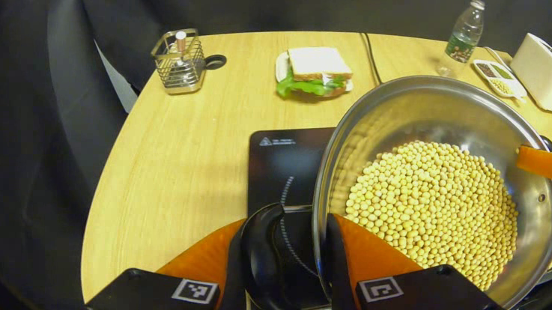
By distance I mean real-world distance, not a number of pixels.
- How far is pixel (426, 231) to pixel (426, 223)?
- About 0.9 cm, straight-line.
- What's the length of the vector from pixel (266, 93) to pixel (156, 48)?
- My estimate is 22.9 cm.
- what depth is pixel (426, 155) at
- Somewhere near 21.9 cm.
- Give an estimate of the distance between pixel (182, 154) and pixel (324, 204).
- ~27.4 cm
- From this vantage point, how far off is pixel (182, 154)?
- I'd estimate 34.4 cm.
